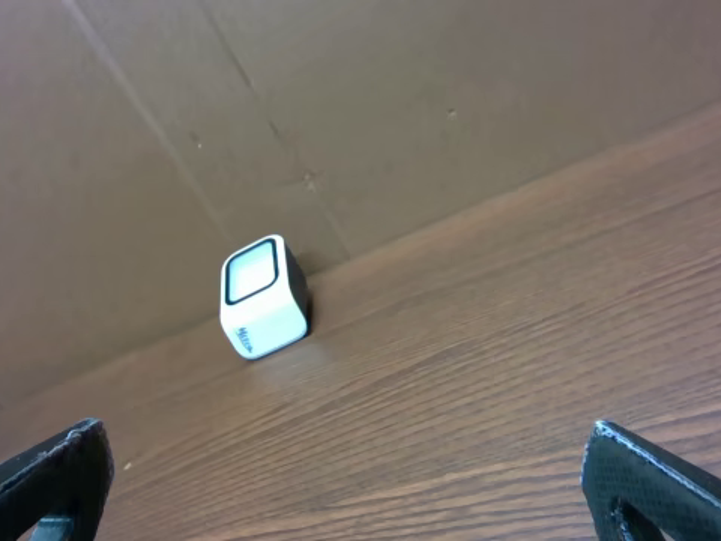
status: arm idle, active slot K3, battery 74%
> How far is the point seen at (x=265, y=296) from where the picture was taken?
534 millimeters
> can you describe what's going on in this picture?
a small white boxy gadget with a dark-rimmed square on its face sits on a brown wood-grain surface, right up against a plain brownish panel. the tips of two dark gripper fingers poke in at the bottom corners. the view is tilted, so the edge between the surface and the panel runs diagonally.
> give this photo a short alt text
a small white boxy device on a wood-grain surface, seen between two dark gripper fingers.
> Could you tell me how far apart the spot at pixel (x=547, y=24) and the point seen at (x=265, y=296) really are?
420 millimeters
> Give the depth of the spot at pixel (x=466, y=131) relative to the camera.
580 millimeters
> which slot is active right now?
the active slot is K3.
